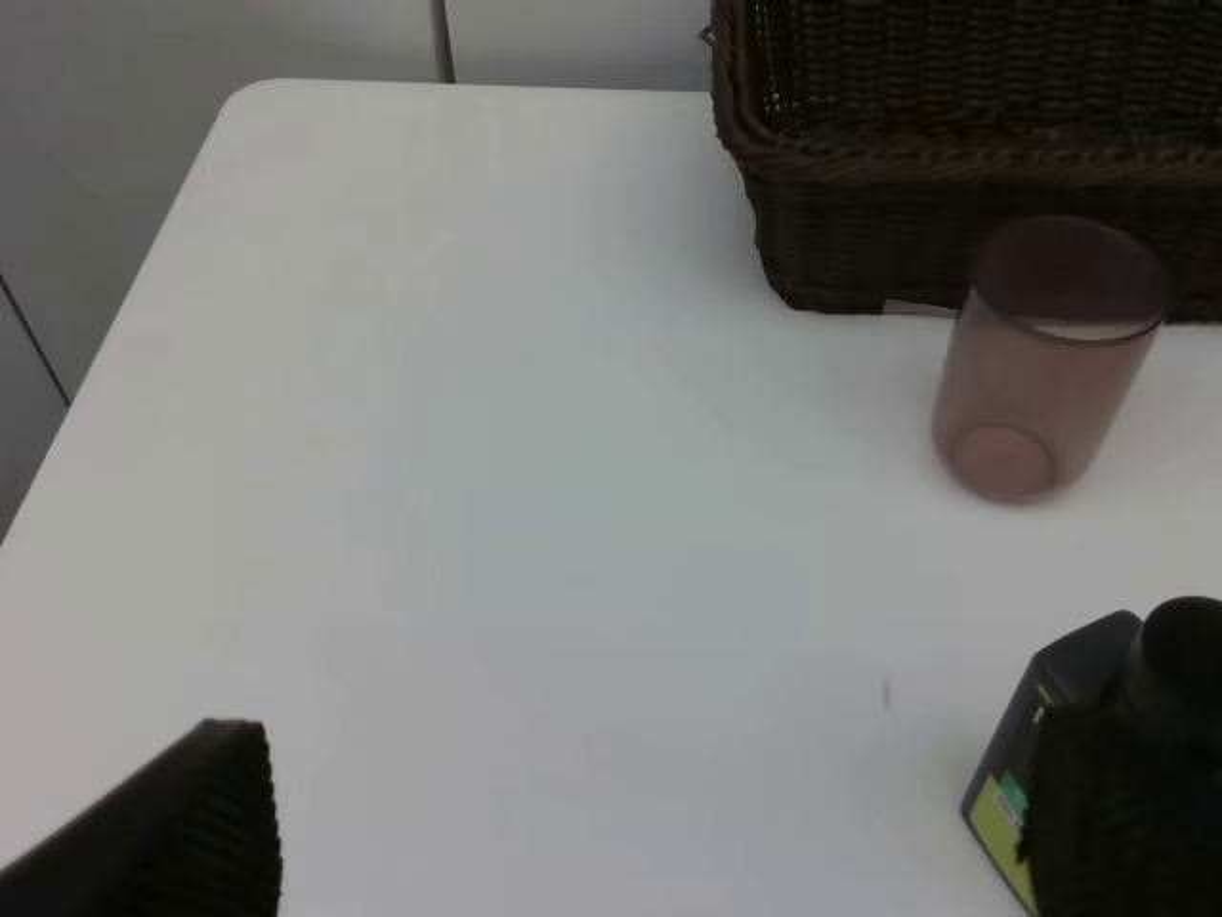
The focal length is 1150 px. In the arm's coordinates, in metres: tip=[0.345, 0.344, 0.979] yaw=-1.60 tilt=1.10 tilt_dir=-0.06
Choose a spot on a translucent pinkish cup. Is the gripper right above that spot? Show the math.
Translucent pinkish cup: pixel (1066, 306)
Going straight down, the gripper lands: below the image
Error right in the image ≈ 0.162 m
Error up in the image ≈ 0.244 m
Image right, in the arm's axes = (cos(yaw), sin(yaw)) = (cos(-1.60), sin(-1.60)) = (-0.029, -1.000)
Image up, in the arm's axes = (-sin(yaw), cos(yaw)) = (1.000, -0.029)
Move = error right · image right + error up · image up = 0.162 · (-0.029, -1.000) + 0.244 · (1.000, -0.029) = (0.239, -0.169) m
New position = tip + move = (0.345, 0.344) + (0.239, -0.169) = (0.584, 0.175) m
Length of the move = √(0.239² + (-0.169)²) = 0.293 m
Lined up (within 0.02 m)? 0.293 ≥ 0.02, so no
